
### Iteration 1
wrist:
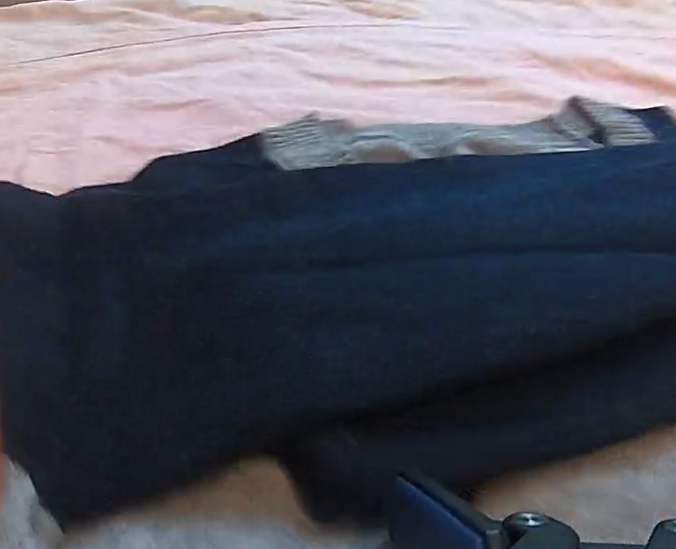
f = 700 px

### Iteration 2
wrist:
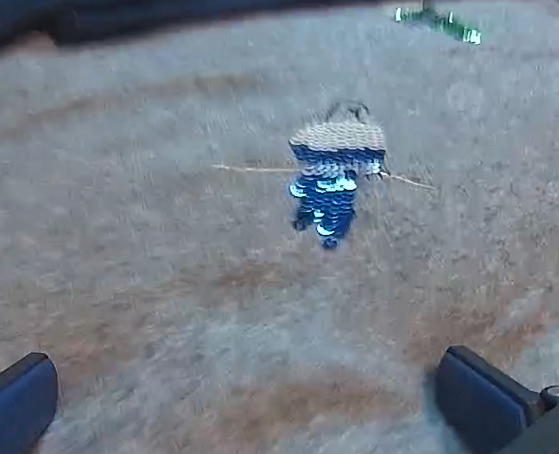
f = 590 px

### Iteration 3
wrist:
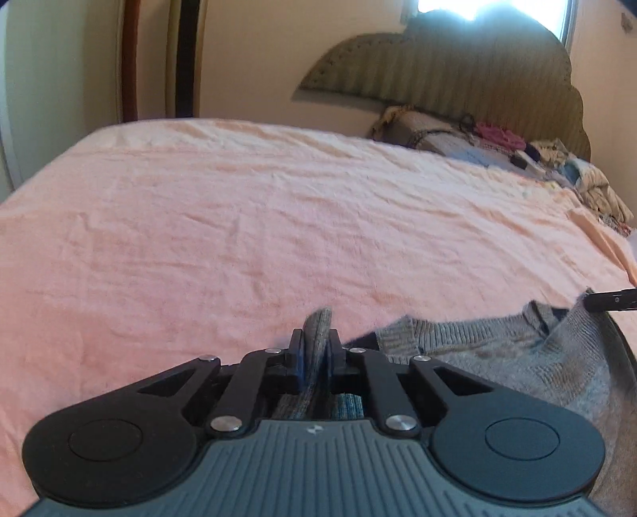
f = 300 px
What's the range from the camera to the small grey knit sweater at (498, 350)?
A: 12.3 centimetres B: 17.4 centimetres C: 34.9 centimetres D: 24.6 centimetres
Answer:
B
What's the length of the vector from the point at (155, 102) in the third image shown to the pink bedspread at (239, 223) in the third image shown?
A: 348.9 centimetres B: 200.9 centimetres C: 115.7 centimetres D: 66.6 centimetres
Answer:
C
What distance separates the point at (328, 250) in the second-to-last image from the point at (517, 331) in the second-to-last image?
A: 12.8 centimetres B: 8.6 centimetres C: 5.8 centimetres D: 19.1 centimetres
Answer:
C
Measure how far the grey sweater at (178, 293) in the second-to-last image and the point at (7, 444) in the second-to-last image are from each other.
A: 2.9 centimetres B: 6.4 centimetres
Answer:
B
